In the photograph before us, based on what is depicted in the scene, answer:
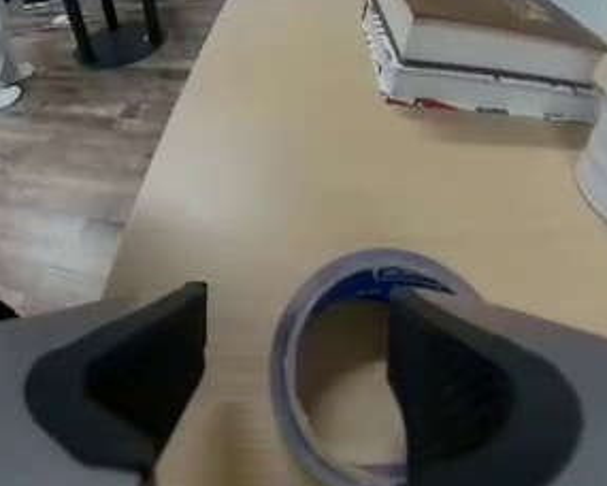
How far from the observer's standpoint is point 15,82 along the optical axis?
1196 mm

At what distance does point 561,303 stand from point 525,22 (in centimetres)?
23.2

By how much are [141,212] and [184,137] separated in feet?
0.222

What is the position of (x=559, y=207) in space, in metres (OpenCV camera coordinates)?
(0.197, -0.014, 0.215)

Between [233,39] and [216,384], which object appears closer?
[216,384]

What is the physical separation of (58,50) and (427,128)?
2.117 meters

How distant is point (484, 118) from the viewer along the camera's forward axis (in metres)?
0.256

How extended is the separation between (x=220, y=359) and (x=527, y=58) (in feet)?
1.035

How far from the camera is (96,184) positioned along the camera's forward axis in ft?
3.315

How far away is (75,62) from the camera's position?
130.5cm

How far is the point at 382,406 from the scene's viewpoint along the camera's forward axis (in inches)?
6.16

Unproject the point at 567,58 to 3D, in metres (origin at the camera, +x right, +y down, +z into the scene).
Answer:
(0.243, -0.144, 0.208)

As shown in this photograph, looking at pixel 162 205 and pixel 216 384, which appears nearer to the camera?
pixel 216 384

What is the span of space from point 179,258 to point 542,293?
219mm

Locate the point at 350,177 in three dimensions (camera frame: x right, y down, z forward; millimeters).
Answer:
(32, -43, 217)

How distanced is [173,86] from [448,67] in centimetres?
139.0

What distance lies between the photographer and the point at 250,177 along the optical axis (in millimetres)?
210

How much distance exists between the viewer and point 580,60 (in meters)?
0.209

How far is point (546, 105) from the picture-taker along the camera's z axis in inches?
9.80

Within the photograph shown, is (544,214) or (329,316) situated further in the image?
(544,214)

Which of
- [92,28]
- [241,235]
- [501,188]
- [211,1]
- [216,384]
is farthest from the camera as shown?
[211,1]

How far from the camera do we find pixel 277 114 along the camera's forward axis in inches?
9.46

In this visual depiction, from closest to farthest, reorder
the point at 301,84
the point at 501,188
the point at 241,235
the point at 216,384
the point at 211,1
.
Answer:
1. the point at 216,384
2. the point at 241,235
3. the point at 501,188
4. the point at 301,84
5. the point at 211,1
